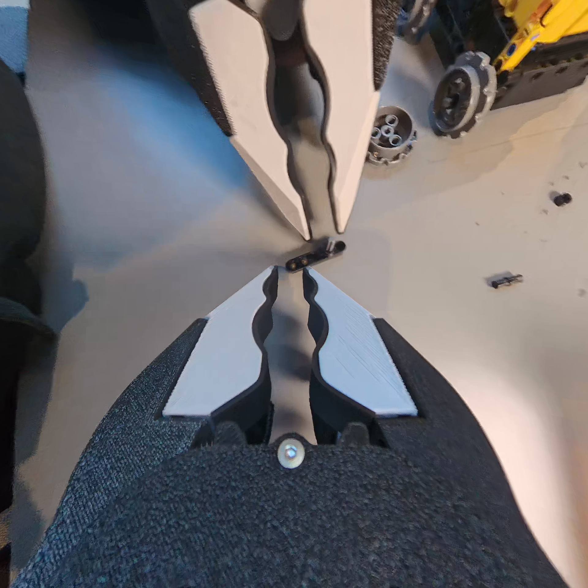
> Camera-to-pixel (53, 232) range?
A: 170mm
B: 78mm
A
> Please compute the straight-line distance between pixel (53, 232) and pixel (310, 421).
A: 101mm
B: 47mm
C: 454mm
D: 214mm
D
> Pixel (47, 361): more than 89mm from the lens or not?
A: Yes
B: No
A
